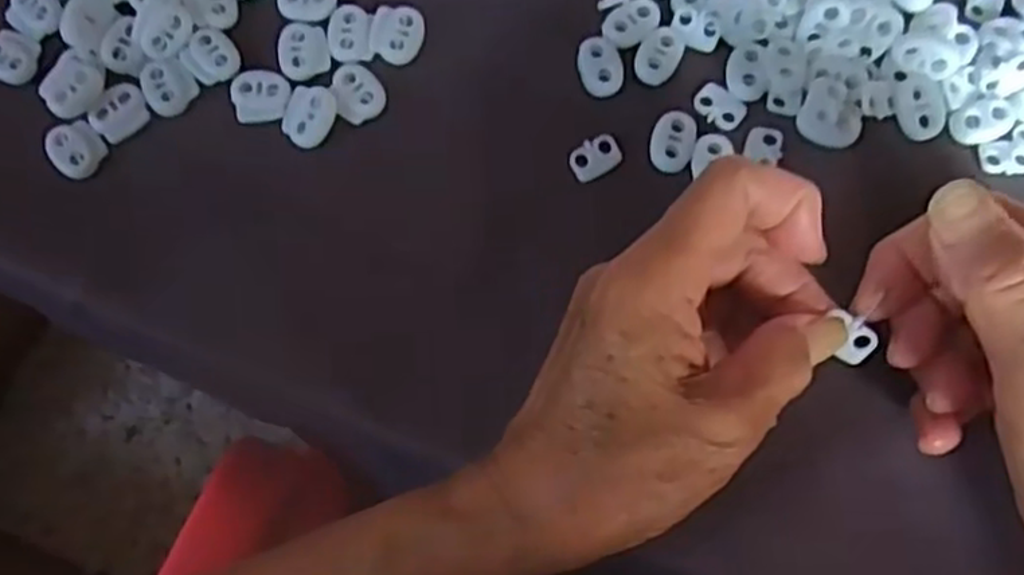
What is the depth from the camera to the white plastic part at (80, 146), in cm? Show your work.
Edges: (54, 126), (94, 174)
Physical size parallel to the image plane ~ 2.4 cm
Size in the image = sqrt((94 - 54)**2 + (174 - 126)**2) = 62 px
Focal length ~ 850 px
Depth = focal length * physical size / size in the image = 850 * 2.4 / 62 = 32.9 cm
